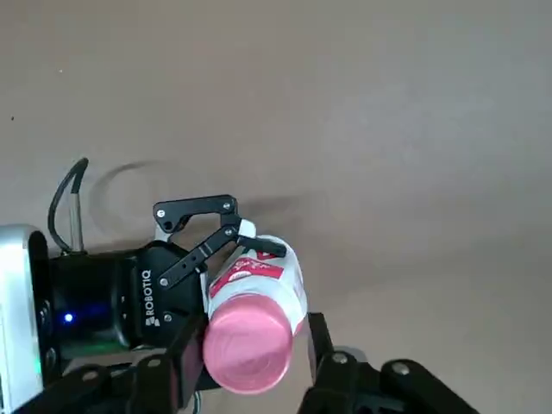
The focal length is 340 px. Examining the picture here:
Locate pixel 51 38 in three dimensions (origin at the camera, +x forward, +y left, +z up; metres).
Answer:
(0.343, 0.234, 0.176)

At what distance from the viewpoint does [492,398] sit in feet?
1.135

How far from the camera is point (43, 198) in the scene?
1.123 feet

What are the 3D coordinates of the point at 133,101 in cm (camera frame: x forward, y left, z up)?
(34.4, 14.9, 11.1)

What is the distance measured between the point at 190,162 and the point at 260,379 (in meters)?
0.250

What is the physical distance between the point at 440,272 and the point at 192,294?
253 millimetres

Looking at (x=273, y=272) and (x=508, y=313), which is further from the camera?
(x=508, y=313)

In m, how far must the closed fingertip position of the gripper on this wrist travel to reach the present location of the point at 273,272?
0.040

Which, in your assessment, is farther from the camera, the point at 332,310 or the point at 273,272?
the point at 332,310

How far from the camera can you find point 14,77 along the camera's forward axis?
0.343 m

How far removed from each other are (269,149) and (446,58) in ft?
0.687

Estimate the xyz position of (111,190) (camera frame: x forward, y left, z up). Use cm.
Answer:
(34.3, 17.1, 1.9)

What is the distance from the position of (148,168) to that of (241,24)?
7.00 inches

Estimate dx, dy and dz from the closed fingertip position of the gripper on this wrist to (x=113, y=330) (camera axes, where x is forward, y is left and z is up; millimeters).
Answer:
(74, 105, -30)

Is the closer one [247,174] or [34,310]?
[34,310]

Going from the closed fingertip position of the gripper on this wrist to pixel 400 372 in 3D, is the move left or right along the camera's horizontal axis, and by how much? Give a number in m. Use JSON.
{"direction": "right", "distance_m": 0.045}

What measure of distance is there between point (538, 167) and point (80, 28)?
19.69 inches

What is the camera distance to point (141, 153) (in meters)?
0.344

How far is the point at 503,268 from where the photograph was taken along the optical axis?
34.7cm

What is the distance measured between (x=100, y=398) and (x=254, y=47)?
1.101ft

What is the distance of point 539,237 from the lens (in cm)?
34.8

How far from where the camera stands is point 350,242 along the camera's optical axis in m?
0.346

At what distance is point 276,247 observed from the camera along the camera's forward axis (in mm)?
235

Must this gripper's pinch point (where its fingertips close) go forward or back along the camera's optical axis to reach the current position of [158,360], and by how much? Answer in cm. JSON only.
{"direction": "back", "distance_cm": 4.9}

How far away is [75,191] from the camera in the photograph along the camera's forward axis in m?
0.336
